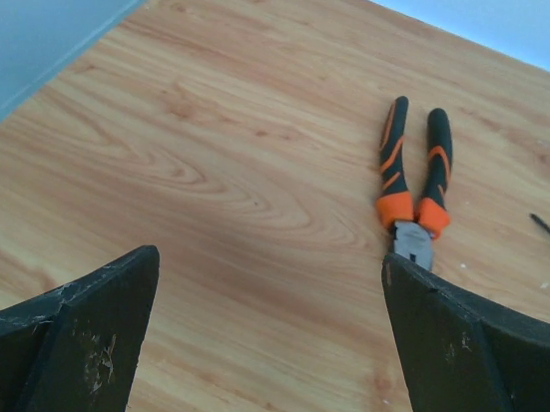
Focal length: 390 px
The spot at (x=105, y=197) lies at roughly 270 millimeters from the camera.
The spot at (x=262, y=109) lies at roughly 342 millimeters from the camera.
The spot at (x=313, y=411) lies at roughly 219 millimeters from the camera.
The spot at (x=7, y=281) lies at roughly 229 millimeters from the camera.
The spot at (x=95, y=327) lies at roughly 98 millimeters from the camera.
